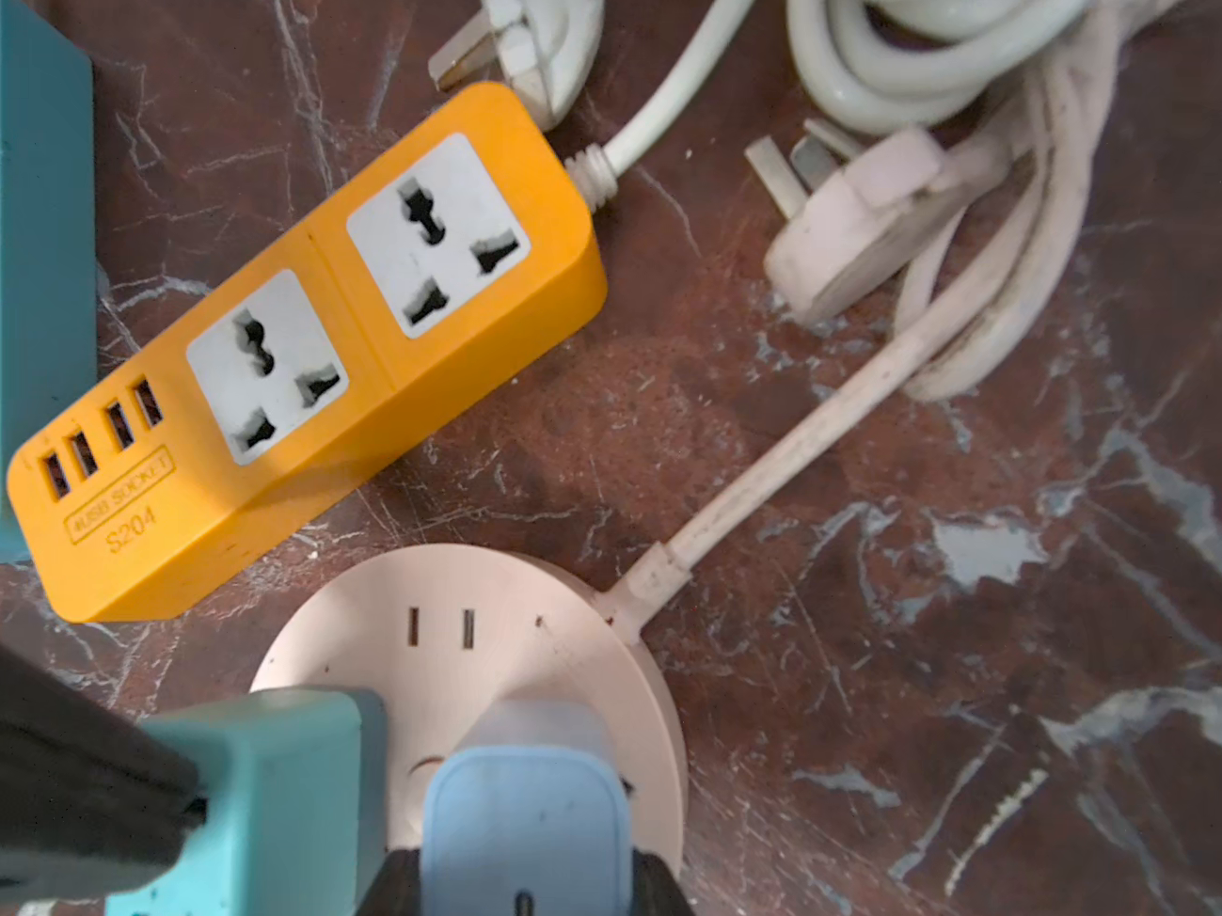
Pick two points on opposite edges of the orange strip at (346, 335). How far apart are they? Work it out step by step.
Real span ≈ 15.8 cm
Opposite edges: (33, 564), (567, 175)
Span in pixels = sqrt((567 - 33)^2 + (564 - 175)^2) = 661 px
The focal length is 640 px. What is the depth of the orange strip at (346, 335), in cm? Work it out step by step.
Distance = focal length * real span / span in pixels = 640 * 15.8 / 661 = 15.3 cm
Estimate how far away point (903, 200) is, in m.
0.117
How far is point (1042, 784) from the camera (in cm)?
13.4
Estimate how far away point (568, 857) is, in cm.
8.2
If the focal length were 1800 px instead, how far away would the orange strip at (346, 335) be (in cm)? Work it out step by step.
Distance = focal length * real span / span in pixels = 1800 * 15.8 / 661 = 43.0 cm
